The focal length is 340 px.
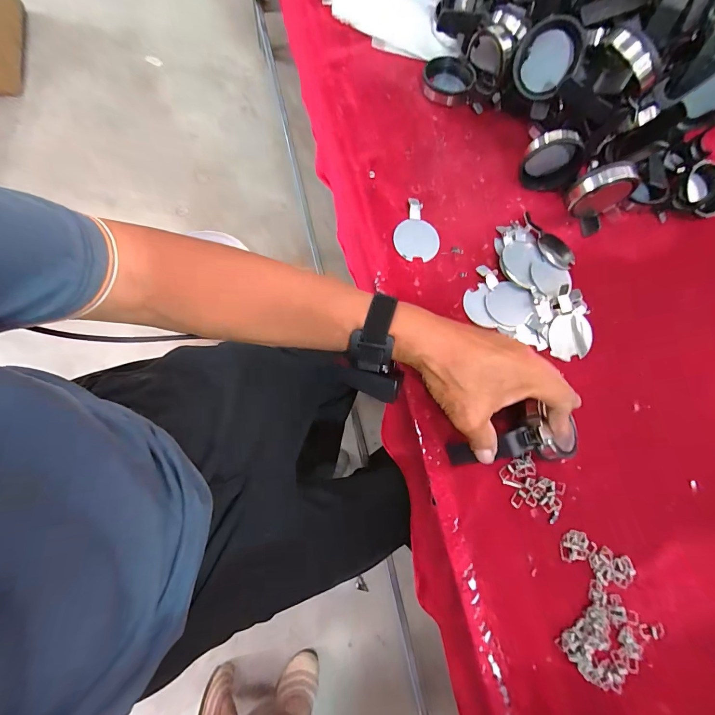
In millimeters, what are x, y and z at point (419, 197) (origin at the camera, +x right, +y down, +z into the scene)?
(76, -196, 411)

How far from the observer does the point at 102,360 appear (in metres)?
0.455

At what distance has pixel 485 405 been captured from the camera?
265 millimetres

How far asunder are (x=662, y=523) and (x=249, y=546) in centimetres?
46.3

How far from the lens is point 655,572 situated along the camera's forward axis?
33.4cm

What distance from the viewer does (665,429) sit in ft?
1.240

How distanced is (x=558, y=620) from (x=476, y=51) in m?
0.662

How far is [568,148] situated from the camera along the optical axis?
1.269ft

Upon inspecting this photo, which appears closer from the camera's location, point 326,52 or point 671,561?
point 671,561

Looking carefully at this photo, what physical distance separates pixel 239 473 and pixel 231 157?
1.255 m

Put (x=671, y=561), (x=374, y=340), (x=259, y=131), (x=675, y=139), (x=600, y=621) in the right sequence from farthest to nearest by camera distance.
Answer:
(x=259, y=131) → (x=675, y=139) → (x=671, y=561) → (x=600, y=621) → (x=374, y=340)

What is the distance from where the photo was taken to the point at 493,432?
0.952 feet

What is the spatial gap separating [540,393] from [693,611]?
290 mm

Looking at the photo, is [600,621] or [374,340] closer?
[374,340]

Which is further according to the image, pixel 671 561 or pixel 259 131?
pixel 259 131

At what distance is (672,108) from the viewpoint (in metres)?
0.382

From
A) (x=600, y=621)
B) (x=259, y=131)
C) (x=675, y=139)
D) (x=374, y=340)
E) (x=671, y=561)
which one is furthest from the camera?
(x=259, y=131)

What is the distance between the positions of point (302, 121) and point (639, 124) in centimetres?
106.7

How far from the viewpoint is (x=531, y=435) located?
309 millimetres

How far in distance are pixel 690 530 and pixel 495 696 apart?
0.261 m

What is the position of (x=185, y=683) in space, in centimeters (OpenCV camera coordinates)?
(-40.5, 76.9, 79.2)

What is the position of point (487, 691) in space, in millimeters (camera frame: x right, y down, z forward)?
(114, 292, 294)

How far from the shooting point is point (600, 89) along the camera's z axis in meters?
0.369
